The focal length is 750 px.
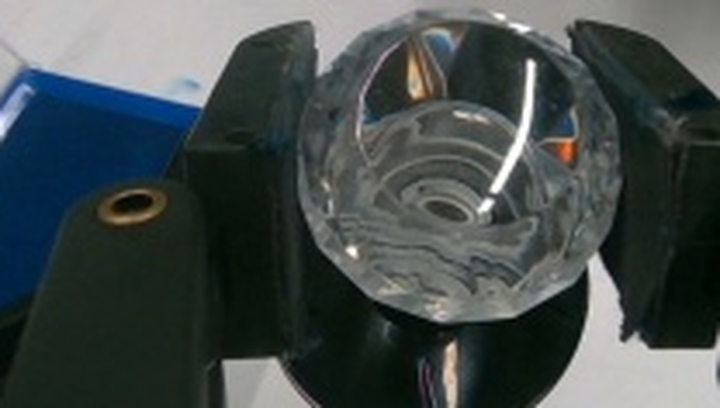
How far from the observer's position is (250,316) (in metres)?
0.09

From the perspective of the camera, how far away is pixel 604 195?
90 mm

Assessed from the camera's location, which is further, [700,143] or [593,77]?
[593,77]

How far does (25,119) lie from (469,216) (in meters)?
0.21

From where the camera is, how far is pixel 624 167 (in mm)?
91

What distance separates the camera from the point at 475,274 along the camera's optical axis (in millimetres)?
89

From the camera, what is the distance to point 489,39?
9.9cm

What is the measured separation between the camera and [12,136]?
25.5 centimetres

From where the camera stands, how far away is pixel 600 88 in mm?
95

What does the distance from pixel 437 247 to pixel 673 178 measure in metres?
0.03

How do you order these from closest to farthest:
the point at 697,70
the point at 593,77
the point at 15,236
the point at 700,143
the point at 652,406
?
the point at 700,143
the point at 593,77
the point at 652,406
the point at 15,236
the point at 697,70

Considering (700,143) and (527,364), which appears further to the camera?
(527,364)

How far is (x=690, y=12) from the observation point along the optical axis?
0.28 m

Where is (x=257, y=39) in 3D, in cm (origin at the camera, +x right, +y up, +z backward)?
(-1.4, 2.4, -10.6)

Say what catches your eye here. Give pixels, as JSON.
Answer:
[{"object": "clear faceted crystal-handled stamp", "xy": [455, 167]}]

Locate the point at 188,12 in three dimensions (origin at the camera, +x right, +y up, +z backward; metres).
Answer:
(-0.068, 0.077, -0.299)

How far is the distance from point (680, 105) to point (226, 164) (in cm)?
5.1
